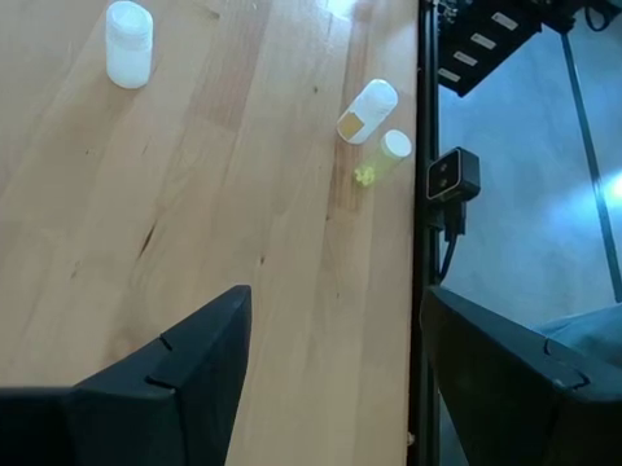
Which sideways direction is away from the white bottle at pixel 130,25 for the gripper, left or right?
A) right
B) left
A)
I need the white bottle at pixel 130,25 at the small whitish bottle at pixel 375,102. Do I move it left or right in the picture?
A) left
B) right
B)
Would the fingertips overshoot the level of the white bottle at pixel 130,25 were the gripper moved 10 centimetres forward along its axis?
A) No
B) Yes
A)
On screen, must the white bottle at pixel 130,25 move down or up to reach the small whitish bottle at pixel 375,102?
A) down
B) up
A)
